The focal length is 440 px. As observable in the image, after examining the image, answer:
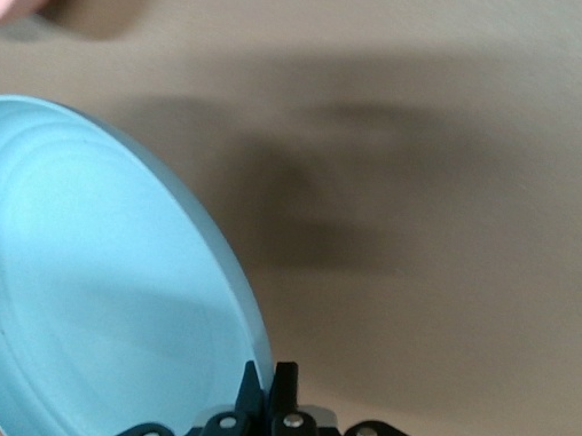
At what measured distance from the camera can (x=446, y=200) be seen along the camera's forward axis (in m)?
0.25

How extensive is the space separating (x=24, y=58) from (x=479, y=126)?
0.30 metres

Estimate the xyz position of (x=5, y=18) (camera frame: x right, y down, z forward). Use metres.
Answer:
(-0.157, -0.109, 0.246)

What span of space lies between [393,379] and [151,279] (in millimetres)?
192

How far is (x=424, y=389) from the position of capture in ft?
0.96

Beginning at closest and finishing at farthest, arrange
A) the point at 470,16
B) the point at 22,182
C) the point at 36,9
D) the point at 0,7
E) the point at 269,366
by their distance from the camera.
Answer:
1. the point at 269,366
2. the point at 22,182
3. the point at 470,16
4. the point at 0,7
5. the point at 36,9

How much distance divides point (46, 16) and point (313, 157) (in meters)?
0.20

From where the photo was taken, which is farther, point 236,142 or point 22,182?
point 236,142

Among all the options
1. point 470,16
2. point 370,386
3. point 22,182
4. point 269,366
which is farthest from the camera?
point 370,386

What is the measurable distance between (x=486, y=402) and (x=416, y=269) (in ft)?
0.34

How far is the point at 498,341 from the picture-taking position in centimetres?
26.3

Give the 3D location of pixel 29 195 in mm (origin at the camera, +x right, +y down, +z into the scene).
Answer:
(-110, -10, 187)

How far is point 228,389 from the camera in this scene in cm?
17.7

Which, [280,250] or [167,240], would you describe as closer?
[167,240]

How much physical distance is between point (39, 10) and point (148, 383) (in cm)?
25.0

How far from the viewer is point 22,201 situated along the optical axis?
0.626 feet

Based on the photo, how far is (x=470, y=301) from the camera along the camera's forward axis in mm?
261

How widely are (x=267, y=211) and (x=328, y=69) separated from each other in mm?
95

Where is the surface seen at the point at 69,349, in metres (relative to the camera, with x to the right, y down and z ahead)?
(-0.108, 0.064, 0.217)

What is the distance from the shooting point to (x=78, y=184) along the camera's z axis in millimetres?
175

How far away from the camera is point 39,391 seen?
0.733 feet

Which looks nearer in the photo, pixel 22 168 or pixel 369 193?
pixel 22 168

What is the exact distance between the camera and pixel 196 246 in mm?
158
